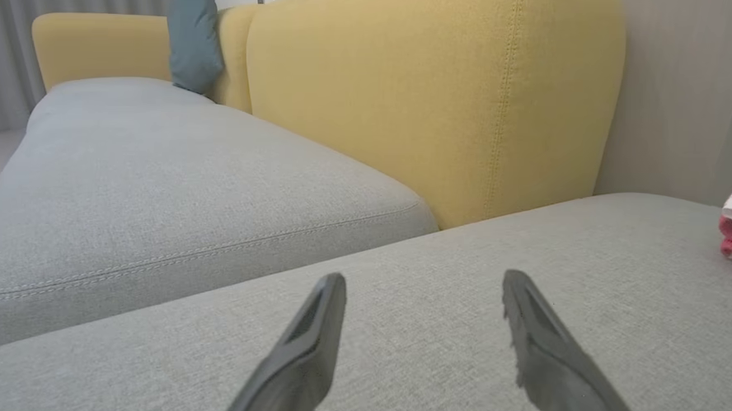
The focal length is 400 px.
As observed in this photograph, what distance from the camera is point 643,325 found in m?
0.215

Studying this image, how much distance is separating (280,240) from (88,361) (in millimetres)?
267

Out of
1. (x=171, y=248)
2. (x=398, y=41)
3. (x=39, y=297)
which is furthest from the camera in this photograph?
(x=398, y=41)

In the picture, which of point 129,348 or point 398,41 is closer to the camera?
point 129,348

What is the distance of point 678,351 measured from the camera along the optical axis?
19.2cm

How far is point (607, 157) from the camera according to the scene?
0.702 metres

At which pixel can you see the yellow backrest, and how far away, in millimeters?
[429, 85], 639 millimeters

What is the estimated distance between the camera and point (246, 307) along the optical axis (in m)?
0.264

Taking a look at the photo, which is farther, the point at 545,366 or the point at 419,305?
the point at 419,305

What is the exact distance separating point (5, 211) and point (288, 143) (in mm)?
439

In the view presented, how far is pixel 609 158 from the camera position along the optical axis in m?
0.699

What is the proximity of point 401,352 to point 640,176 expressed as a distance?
0.659 metres

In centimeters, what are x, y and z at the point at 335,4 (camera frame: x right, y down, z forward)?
(-5.9, -41.8, 90.0)

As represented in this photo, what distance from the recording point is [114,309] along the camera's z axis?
0.392m

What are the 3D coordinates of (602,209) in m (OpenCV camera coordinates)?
(0.280, 0.003, 0.446)

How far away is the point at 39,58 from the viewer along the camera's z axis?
7.512 ft

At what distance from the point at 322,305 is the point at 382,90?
69.9 centimetres

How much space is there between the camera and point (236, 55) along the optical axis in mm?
1521
